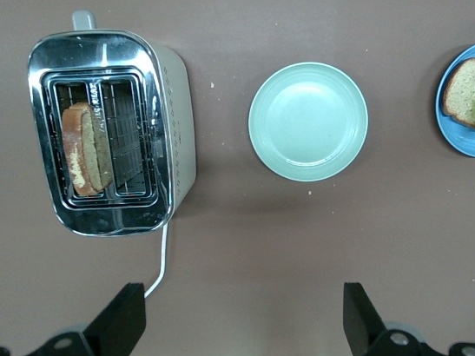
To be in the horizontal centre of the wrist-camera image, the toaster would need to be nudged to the right.
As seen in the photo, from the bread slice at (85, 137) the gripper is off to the right.
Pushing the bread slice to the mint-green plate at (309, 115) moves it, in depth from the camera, farther
